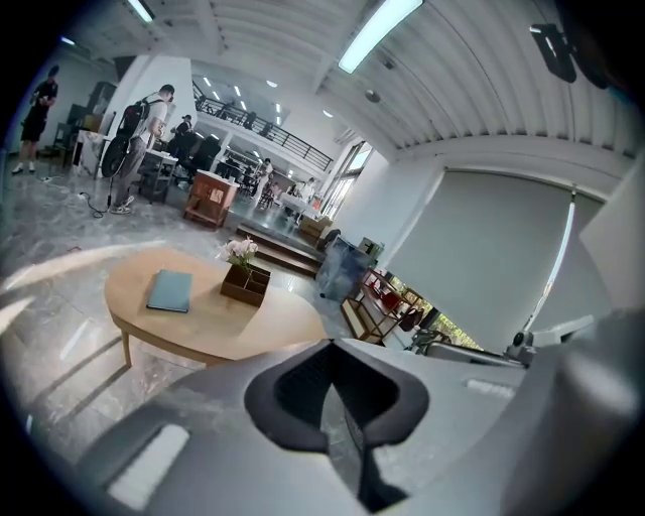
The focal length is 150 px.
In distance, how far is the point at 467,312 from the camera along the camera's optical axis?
1.10m

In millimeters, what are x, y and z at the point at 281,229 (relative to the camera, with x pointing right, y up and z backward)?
(-988, 716, -3138)

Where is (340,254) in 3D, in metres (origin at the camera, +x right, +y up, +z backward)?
(0.163, 0.111, -2.040)

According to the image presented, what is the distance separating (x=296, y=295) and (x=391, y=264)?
1619 millimetres

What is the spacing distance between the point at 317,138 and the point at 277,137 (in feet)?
4.67

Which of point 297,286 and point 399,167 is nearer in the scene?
point 297,286

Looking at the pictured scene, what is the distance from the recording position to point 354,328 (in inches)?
64.46

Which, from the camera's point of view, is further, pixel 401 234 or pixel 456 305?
pixel 401 234

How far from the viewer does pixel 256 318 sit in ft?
1.94

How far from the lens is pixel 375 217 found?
2550 millimetres

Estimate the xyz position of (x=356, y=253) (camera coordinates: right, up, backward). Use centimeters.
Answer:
(35.9, 11.8, -191.4)

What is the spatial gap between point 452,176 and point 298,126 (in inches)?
205.81

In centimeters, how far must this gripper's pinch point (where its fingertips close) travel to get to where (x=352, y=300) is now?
201.1

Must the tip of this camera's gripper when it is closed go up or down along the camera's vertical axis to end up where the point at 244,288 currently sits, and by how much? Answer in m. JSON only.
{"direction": "down", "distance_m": 0.061}

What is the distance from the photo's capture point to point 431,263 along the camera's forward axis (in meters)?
1.59

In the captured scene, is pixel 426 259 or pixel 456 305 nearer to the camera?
pixel 456 305

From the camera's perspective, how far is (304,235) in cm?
387.4

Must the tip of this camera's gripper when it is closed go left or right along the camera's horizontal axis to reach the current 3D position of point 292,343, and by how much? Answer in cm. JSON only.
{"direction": "left", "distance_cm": 15.4}

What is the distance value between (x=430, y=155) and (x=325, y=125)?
446.1 cm

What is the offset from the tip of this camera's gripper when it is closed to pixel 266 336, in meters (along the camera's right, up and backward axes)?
(-0.248, -0.234, -0.431)

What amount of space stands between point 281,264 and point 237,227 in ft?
3.15

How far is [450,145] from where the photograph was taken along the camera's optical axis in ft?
4.86

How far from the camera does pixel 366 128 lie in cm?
218.5

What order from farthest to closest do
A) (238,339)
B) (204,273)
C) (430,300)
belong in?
(430,300)
(204,273)
(238,339)

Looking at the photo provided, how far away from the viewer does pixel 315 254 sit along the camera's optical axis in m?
3.01

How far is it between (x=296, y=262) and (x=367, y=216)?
1.56 metres

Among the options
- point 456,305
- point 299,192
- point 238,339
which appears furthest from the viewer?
point 299,192
